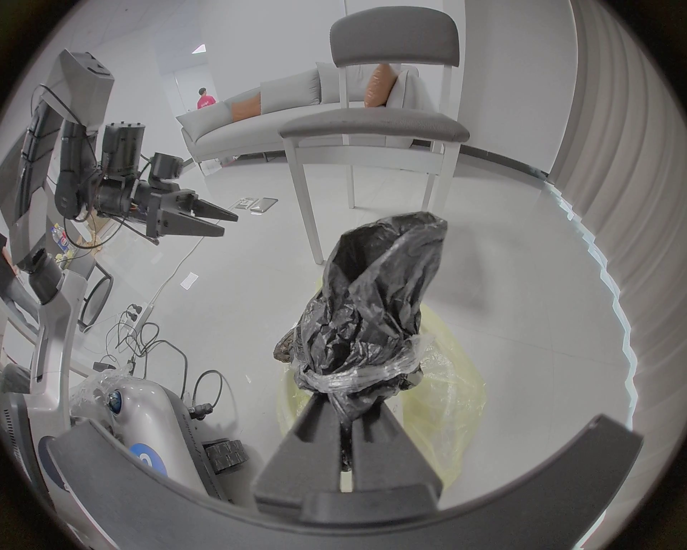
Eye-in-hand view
Estimate, in the real 3D scene, the distance from pixel x=488, y=147 to pixel x=394, y=127.
1. 309 cm 2. 183 cm 3. 108 cm 4. 521 cm
2
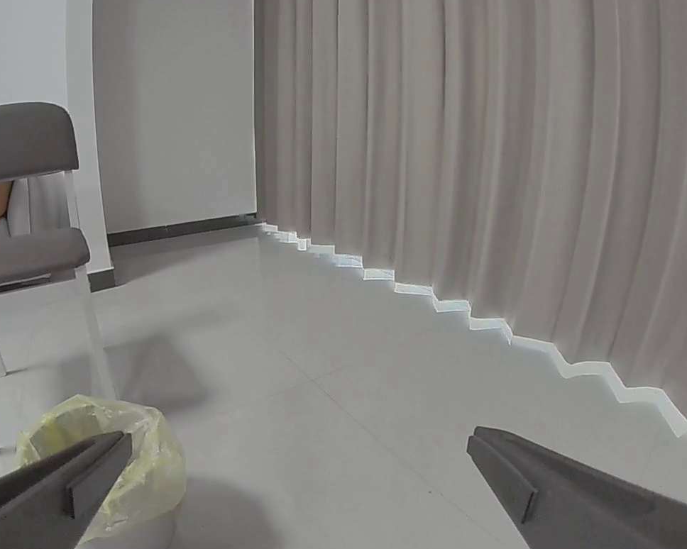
Estimate, in the real 3D scene, the distance from pixel x=458, y=130 to pixel x=487, y=96.
1. 4 cm 2. 16 cm 3. 8 cm
2
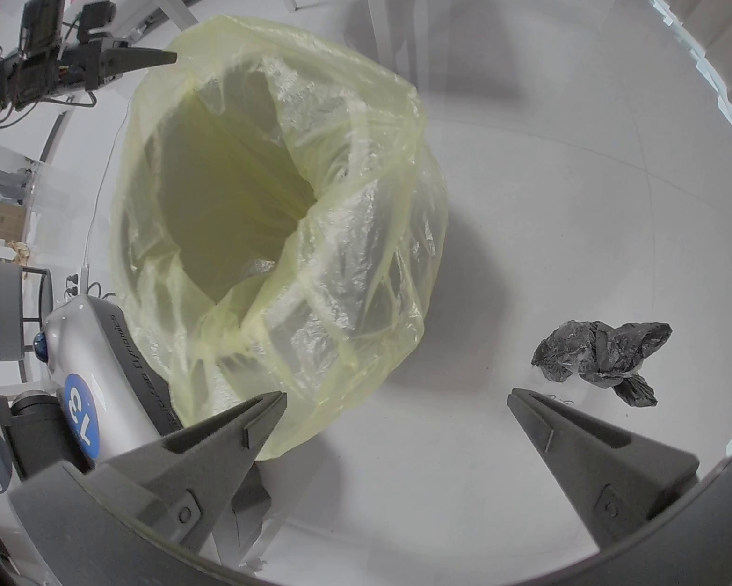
Estimate, in the real 3D scene, the distance from pixel x=593, y=207 to pixel x=599, y=403.
1. 223 cm 2. 61 cm 3. 117 cm 4. 32 cm
4
